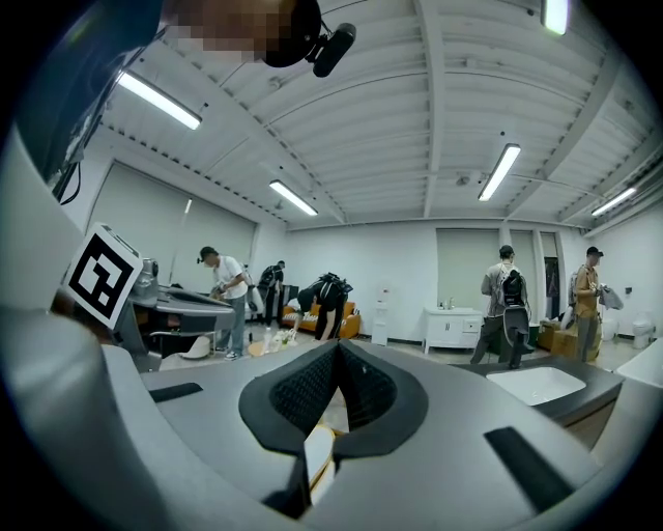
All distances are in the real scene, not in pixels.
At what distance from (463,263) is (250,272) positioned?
15.498ft

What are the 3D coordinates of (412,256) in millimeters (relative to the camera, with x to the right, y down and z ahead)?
(1529, -179, 3067)

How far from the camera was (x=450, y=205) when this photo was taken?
2.646m

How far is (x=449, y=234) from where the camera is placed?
2889 mm

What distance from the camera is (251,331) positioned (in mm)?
2810

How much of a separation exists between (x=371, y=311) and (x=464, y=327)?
1803 mm

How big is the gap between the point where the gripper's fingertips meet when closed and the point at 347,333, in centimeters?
302.0

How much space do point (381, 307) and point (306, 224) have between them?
9.480 ft

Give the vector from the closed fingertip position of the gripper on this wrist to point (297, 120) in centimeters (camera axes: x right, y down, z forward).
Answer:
(-44.4, -164.7, 123.4)

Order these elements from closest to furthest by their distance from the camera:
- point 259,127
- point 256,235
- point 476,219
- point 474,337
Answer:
point 259,127
point 474,337
point 476,219
point 256,235

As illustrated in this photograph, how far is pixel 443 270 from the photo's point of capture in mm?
2827

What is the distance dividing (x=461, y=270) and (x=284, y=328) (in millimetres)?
3954

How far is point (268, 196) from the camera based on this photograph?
9.989ft

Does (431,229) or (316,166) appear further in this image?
(431,229)

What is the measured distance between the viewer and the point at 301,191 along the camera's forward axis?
9.191 ft

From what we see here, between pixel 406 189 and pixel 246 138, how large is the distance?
2.552m

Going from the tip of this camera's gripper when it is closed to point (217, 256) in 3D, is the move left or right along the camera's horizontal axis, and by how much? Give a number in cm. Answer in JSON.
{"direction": "left", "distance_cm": 155.8}

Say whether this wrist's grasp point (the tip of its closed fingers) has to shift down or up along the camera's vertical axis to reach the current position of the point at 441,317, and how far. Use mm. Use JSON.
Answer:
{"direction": "down", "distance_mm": 831}

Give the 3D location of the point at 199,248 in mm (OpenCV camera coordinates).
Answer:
(-2797, -340, 2539)

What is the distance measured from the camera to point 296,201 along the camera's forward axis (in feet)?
8.225

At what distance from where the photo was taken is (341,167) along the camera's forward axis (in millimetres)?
2105

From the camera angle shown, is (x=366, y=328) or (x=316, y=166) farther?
(x=366, y=328)

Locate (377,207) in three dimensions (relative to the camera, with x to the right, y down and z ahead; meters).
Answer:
(0.830, -1.225, 3.194)

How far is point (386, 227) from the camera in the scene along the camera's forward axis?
3.399 meters

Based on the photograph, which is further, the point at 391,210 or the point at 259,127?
the point at 391,210

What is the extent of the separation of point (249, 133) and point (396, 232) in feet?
10.193

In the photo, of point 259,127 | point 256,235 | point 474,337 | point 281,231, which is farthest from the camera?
point 281,231
